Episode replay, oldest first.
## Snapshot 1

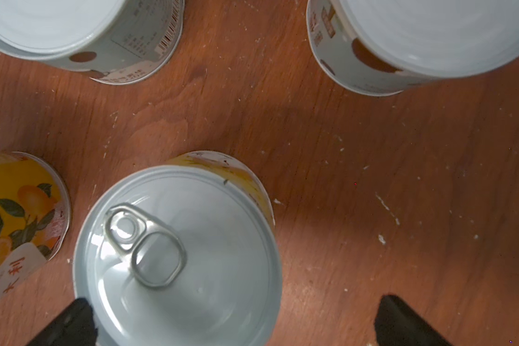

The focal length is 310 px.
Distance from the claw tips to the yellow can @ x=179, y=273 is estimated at 0.026 meters.
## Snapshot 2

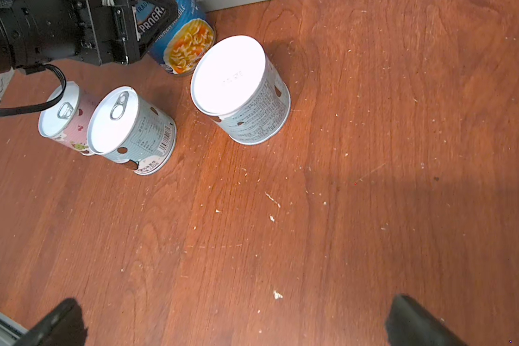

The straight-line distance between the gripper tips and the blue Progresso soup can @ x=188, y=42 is 0.310 meters.
